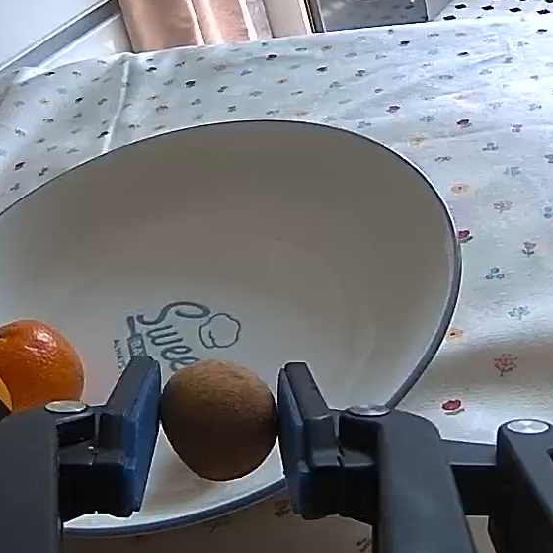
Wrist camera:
What horizontal direction, left or right, takes the orange near x=30, y=355 to the rough tan round fruit near x=215, y=409 in this picture? Right
i need to know: does the rough tan round fruit near x=215, y=409 go farther from the camera or closer to the camera when it's moved to the orange near x=30, y=355? Farther
Moving the orange near x=30, y=355 toward the white plate near x=254, y=244: is that a move to the left or to the right in this view? Right
Toward the rough tan round fruit near x=215, y=409: does the white plate near x=254, y=244 go closer to the camera or farther from the camera? Closer
Can you confirm whether the rough tan round fruit near x=215, y=409 is narrower than 4 centimetres? (Y/N) Y
With the white plate near x=254, y=244 as the reference, is the rough tan round fruit near x=215, y=409 down or up on screen? Down
is the orange near x=30, y=355 down or up from the white plate near x=254, y=244 in the frame Down
